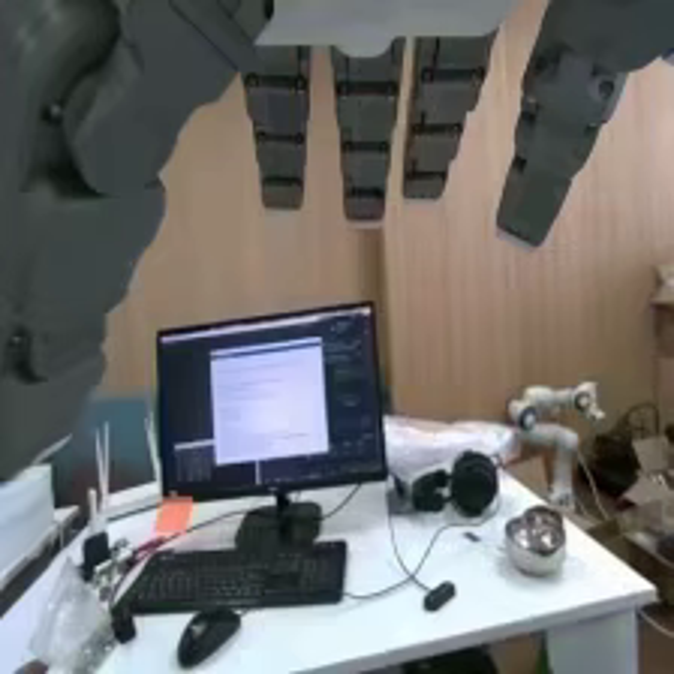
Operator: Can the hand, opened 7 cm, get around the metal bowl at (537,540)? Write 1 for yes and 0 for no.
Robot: 0
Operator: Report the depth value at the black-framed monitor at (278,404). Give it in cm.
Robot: 99.6 cm.
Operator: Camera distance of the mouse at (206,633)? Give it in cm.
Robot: 66.9 cm.
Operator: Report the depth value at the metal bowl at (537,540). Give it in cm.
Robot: 77.9 cm.
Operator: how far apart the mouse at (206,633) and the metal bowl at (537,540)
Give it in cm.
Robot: 60.8 cm.
